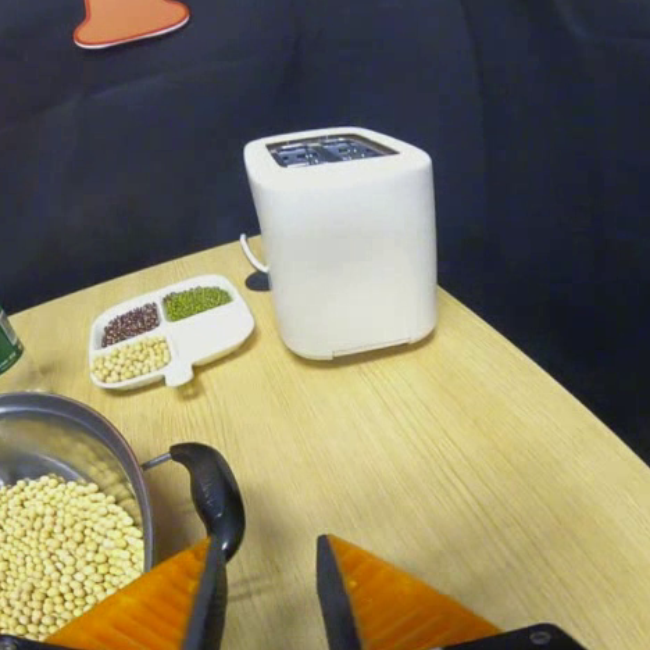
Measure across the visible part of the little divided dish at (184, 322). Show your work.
Real span ≈ 15.7 cm
Edge pixels: (87, 366), (248, 308)
Span in pixels = √((248 − 87)² + (366 − 308)²) = 171 px
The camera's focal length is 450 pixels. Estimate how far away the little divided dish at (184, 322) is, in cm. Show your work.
Depth = focal length × real span ÷ span in pixels = 450 × 15.7 ÷ 171 = 41.3 cm
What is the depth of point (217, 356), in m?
0.363
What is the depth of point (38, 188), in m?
0.546
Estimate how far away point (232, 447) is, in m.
0.287
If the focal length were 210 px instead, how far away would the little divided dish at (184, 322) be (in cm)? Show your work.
Depth = focal length × real span ÷ span in pixels = 210 × 15.7 ÷ 171 = 19.3 cm
